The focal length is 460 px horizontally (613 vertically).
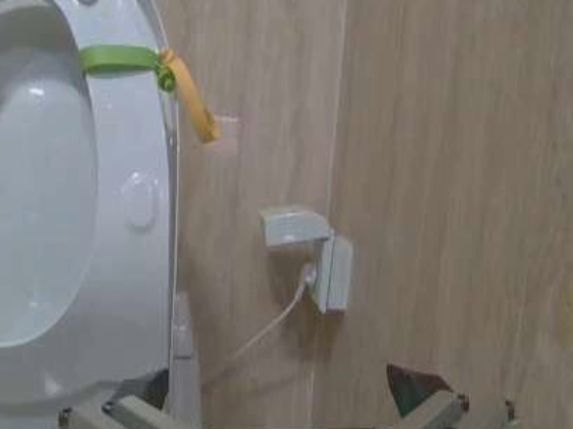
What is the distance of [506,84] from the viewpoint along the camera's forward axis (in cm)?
46.1

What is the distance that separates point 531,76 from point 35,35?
538 mm

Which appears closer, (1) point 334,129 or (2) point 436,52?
(2) point 436,52

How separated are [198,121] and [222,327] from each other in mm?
430

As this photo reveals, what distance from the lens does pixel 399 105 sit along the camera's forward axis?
2.190 ft

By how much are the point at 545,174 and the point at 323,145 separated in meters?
0.53

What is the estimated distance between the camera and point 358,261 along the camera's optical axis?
0.77m

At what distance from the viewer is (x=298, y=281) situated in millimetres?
909

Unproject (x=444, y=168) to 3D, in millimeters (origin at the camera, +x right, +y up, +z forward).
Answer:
(186, 40, 549)

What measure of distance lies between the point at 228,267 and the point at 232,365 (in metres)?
0.14

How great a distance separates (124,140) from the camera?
492mm

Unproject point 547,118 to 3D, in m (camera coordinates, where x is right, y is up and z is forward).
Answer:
(0.226, 0.062, 0.408)

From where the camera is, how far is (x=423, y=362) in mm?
564

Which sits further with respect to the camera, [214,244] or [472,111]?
[214,244]

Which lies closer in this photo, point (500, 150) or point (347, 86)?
point (500, 150)

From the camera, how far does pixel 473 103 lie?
1.659 ft

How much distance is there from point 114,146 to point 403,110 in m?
0.40

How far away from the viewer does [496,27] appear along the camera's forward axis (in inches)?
19.02

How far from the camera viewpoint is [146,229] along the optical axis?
481 millimetres

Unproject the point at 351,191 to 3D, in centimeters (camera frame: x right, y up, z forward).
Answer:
(11.3, 3.0, 81.3)

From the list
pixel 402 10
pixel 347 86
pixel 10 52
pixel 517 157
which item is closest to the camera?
pixel 517 157

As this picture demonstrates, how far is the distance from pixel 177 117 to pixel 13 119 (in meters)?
0.21

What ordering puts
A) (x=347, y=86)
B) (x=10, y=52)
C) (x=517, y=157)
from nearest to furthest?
1. (x=517, y=157)
2. (x=10, y=52)
3. (x=347, y=86)
